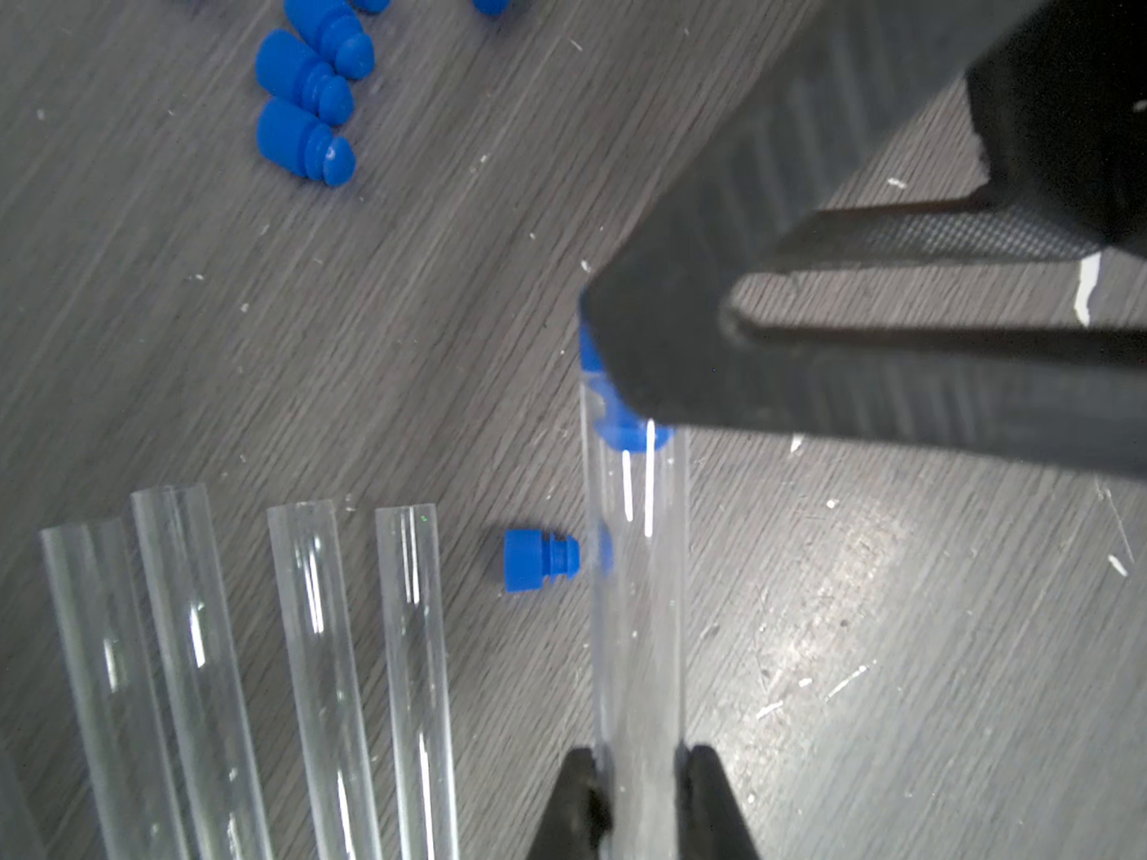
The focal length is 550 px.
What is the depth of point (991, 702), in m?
0.175
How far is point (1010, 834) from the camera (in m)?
0.175
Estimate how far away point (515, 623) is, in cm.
15.9
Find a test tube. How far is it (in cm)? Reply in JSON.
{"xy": [108, 657], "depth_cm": 14.7}
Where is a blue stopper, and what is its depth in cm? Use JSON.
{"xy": [298, 140], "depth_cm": 14.3}
